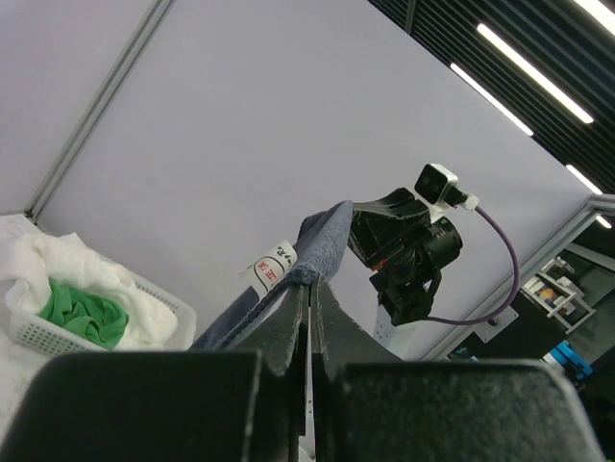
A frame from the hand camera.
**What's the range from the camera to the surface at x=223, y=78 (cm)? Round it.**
roughly 88 centimeters

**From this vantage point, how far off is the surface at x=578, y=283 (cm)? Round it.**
roughly 540 centimeters

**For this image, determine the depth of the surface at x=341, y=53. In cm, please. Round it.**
roughly 83 centimeters

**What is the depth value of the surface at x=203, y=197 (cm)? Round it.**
roughly 94 centimeters

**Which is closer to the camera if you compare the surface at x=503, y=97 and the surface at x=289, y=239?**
the surface at x=289, y=239

